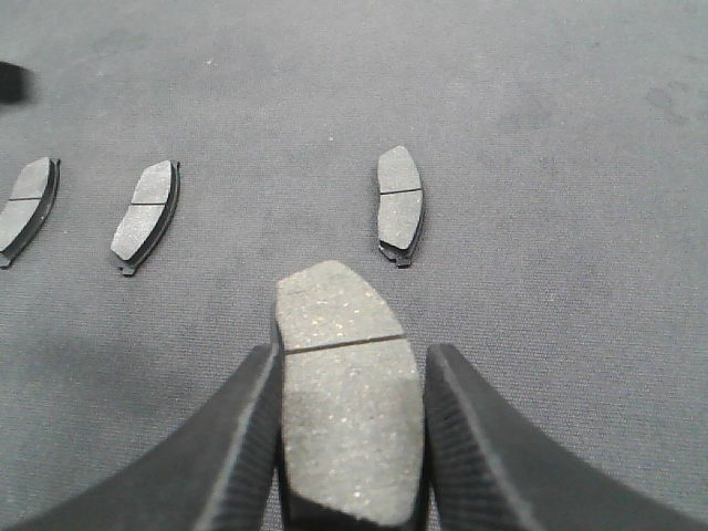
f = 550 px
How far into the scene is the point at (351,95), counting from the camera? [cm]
51 cm.
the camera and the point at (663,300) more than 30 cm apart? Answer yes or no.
Yes.
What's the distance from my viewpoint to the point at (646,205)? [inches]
16 in.
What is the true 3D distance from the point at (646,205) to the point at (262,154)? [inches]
12 in.
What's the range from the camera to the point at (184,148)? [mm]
504 mm.
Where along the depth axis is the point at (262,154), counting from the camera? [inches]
19 in.
